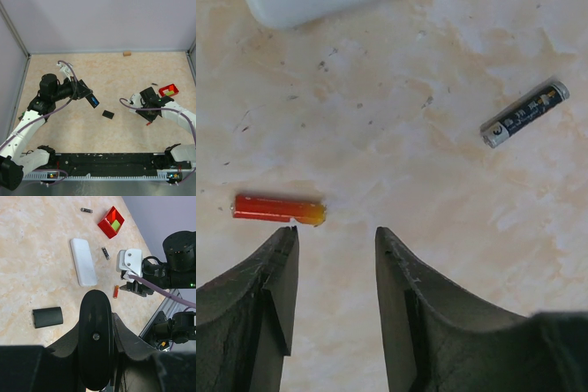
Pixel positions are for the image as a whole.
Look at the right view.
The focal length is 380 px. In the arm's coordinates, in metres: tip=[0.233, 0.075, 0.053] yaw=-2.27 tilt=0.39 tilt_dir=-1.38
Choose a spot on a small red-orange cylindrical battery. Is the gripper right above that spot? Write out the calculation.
Small red-orange cylindrical battery: at (280, 209)
Where the gripper would land: (314, 180)
Offset right in the picture ≈ -0.018 m
Offset up in the picture ≈ -0.011 m
Picture right, in the arm's axes = (cos(yaw), sin(yaw)) = (cos(-2.27), sin(-2.27)) = (-0.644, -0.765)
Picture up, in the arm's axes = (-sin(yaw), cos(yaw)) = (0.765, -0.644)
Move = offset right × picture right + offset up × picture up = -0.018 × (-0.644, -0.765) + (-0.011) × (0.765, -0.644) = (0.003, 0.021) m
Target = tip + move = (0.233, 0.075) + (0.003, 0.021) = (0.236, 0.096) m
Distance to move = √(0.003² + 0.021²) = 0.021 m
Lined up (within 0.02 m)? 0.021 ≥ 0.02, so no
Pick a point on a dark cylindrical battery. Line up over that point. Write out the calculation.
Dark cylindrical battery: at (525, 114)
Where the gripper would land: (314, 180)
Offset right in the picture ≈ 0.099 m
Offset up in the picture ≈ 0.030 m
Picture right, in the arm's axes = (cos(yaw), sin(yaw)) = (cos(-2.27), sin(-2.27)) = (-0.644, -0.765)
Picture up, in the arm's axes = (-sin(yaw), cos(yaw)) = (0.765, -0.644)
Move = offset right × picture right + offset up × picture up = 0.099 × (-0.644, -0.765) + 0.030 × (0.765, -0.644) = (-0.041, -0.095) m
Target = tip + move = (0.233, 0.075) + (-0.041, -0.095) = (0.192, -0.020) m
Distance to move = √((-0.041)² + (-0.095)²) = 0.103 m
Lined up to begin with (within 0.02 m)? 0.103 ≥ 0.02, so no
